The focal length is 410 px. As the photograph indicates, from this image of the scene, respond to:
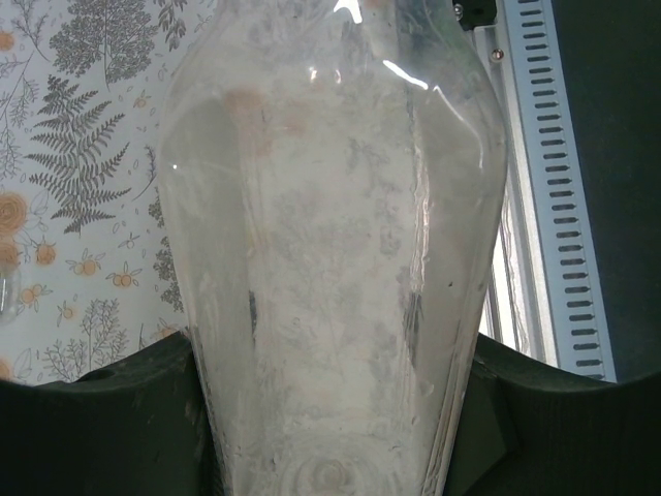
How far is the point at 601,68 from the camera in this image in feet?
1.11

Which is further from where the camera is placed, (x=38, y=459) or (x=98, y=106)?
(x=98, y=106)

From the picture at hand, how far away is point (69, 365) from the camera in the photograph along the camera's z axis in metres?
0.34

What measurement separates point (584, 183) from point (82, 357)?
0.44m

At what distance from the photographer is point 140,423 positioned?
2.42 inches

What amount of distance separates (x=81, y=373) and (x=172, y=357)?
0.32m

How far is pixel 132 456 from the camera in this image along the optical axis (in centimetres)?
6.2

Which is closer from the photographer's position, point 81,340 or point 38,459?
point 38,459

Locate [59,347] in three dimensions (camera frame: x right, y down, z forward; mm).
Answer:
(-229, 85, 344)

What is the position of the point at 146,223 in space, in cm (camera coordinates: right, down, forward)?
(-15.8, -2.2, 35.3)

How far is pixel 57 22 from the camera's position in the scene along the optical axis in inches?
15.40

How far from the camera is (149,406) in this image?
0.06 metres

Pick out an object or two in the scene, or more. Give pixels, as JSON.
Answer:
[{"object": "colourless bottle", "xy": [331, 258]}]

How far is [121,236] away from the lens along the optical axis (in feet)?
1.16

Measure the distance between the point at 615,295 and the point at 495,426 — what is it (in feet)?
1.04

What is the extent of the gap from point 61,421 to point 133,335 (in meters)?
0.32

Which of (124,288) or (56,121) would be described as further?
(56,121)

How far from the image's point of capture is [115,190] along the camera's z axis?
0.36 m
